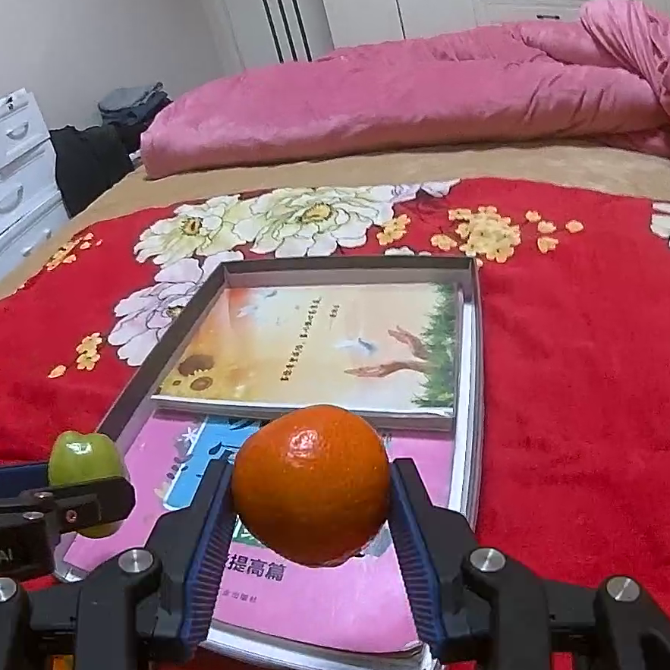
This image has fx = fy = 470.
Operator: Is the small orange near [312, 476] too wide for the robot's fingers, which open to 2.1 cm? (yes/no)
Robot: Yes.
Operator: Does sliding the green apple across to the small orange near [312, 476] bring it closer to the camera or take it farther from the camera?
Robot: Closer.
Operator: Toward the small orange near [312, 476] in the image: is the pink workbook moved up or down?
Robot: Up.
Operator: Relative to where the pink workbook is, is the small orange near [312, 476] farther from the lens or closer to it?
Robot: Closer.
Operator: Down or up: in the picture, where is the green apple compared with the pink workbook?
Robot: Up.
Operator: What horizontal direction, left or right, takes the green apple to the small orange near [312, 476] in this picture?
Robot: Right.
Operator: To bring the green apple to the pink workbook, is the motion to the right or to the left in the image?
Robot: Right.
